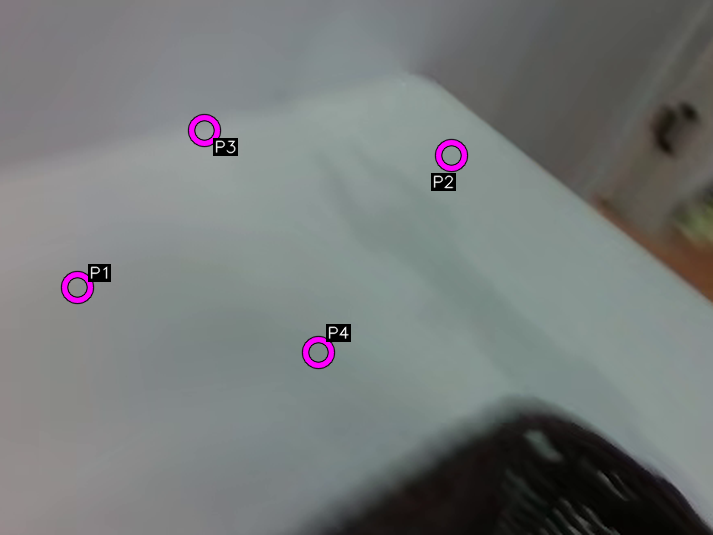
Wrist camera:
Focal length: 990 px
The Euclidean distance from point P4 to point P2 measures 12.4in.
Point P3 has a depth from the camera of 29.4in.
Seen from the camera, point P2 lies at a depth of 34.1in.
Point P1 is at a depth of 22.6in.
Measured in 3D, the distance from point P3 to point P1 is 8.3in.
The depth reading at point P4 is 24.0in.
